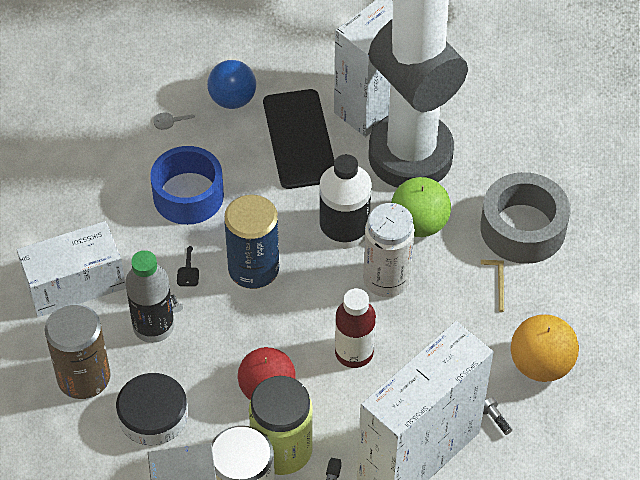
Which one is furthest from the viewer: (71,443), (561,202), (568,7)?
(568,7)

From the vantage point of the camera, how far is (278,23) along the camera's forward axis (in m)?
2.401

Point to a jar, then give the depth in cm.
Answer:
(388, 250), 204.3 cm

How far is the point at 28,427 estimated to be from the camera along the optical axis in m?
2.029

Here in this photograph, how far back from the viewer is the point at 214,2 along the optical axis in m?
2.424

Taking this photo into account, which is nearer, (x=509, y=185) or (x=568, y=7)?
(x=509, y=185)

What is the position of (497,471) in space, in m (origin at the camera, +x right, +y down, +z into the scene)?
(0.212, 0.276, 1.997)

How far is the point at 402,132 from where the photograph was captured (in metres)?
2.172

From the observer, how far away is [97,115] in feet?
7.560

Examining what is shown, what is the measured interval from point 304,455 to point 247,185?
428mm

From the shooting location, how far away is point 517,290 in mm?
2143

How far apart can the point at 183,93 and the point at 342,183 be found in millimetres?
348

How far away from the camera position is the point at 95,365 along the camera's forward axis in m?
1.998

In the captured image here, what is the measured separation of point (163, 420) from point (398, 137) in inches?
19.37

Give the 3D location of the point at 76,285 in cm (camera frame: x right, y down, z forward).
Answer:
(-30.5, 5.7, 209.5)

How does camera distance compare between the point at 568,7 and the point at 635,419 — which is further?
the point at 568,7

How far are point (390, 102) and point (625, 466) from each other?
0.547 m

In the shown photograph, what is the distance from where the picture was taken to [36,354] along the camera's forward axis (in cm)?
208.7

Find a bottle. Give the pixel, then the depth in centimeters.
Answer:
[149,298], 201.4 centimeters
